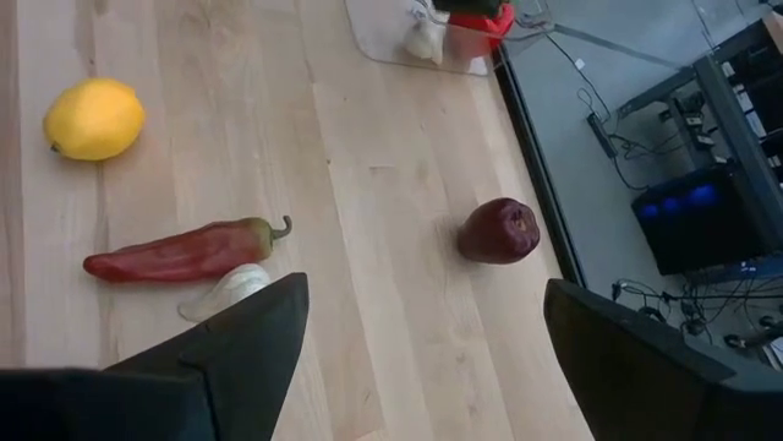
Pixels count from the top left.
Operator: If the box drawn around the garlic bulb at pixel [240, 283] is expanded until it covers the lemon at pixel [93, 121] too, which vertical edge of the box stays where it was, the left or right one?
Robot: right
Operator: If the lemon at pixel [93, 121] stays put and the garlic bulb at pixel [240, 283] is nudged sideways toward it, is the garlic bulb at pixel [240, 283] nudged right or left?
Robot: left
